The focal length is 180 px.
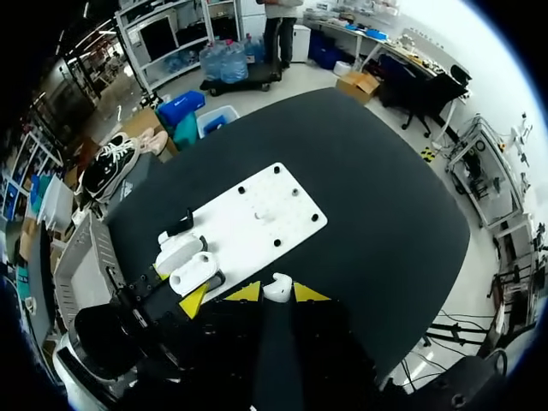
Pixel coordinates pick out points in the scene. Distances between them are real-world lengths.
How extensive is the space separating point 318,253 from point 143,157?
0.73 metres

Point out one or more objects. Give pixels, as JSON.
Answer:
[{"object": "earbud", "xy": [277, 286]}]

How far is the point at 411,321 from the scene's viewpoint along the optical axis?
251mm

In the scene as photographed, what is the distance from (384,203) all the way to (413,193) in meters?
0.11

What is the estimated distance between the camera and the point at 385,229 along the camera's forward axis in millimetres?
321

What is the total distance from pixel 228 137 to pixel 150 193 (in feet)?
0.77

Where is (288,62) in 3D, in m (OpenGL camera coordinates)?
(0.140, 2.070, -1.792)

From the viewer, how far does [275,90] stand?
165.4 cm

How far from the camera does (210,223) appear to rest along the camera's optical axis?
0.32 meters

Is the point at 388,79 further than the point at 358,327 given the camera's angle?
Yes

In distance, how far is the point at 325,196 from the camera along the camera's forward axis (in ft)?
1.13

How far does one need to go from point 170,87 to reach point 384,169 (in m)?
3.02

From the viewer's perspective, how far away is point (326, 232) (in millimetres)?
319

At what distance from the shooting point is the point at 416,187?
0.36 m

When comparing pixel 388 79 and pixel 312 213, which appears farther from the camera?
pixel 388 79

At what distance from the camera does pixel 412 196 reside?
0.35m

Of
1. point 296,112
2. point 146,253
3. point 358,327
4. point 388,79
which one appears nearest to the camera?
point 358,327

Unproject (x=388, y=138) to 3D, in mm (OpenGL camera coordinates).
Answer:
(313, 217, -409)
